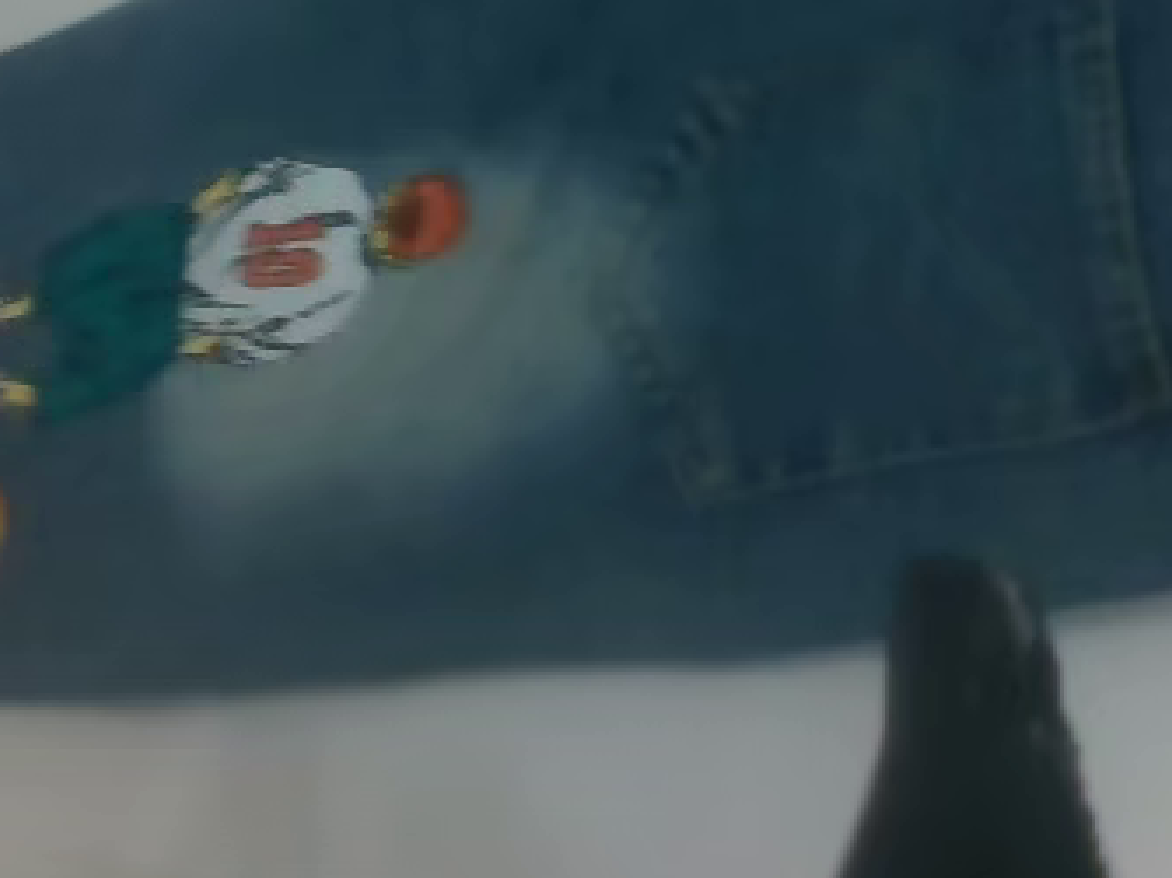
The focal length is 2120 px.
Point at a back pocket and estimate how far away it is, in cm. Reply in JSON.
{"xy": [883, 278], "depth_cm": 50.2}
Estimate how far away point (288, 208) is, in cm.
58.2
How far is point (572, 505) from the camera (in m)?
0.506
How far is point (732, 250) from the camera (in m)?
0.522
